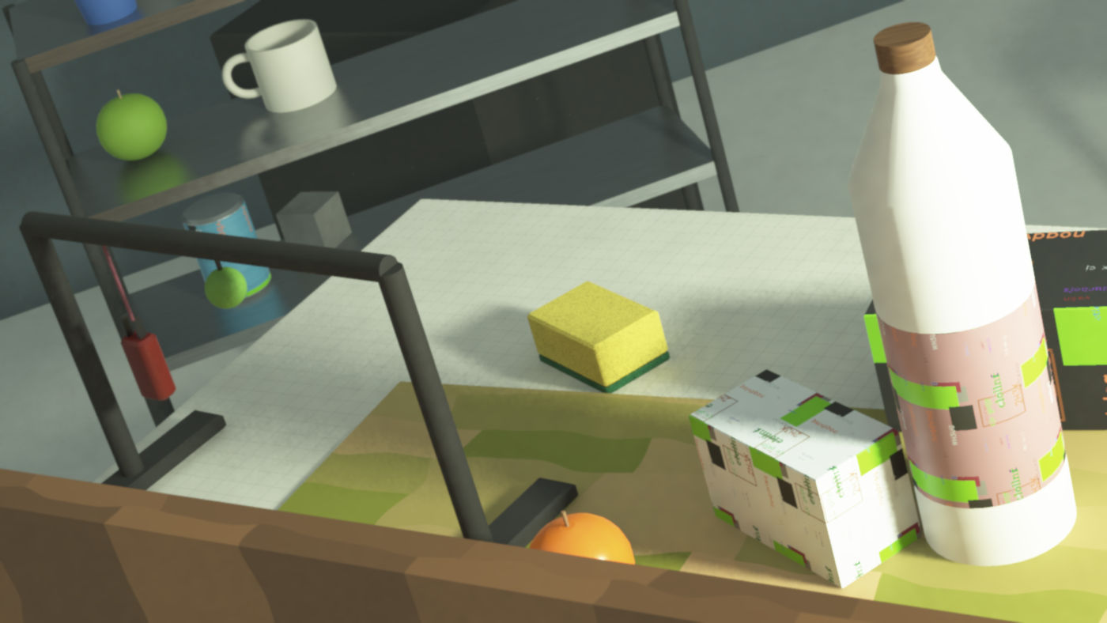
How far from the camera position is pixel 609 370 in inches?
61.51

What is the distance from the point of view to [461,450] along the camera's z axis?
4.510 feet

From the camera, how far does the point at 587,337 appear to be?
1.56 metres

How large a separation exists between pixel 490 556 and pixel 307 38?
1913 mm

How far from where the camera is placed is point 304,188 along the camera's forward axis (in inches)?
129.58

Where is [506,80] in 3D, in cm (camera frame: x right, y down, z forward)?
(-5.2, -25.6, 250.7)

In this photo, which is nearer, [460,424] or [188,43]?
[460,424]

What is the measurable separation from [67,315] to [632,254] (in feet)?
1.45

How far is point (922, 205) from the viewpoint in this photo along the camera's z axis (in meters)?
1.18

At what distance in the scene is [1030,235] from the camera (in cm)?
142.4

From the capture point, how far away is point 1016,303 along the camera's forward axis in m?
1.22

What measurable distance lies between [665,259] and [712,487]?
1.229 feet

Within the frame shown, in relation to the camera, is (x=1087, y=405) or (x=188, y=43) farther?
(x=188, y=43)

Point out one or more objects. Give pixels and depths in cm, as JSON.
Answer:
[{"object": "ball", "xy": [225, 288], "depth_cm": 141.6}, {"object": "plug", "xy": [146, 360], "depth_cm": 152.4}]

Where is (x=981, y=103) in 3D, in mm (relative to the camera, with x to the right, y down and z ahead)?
(745, -361, 3943)

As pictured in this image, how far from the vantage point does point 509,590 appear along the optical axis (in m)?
0.67

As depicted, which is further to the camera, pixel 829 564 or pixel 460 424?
pixel 460 424

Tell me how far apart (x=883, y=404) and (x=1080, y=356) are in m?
0.13
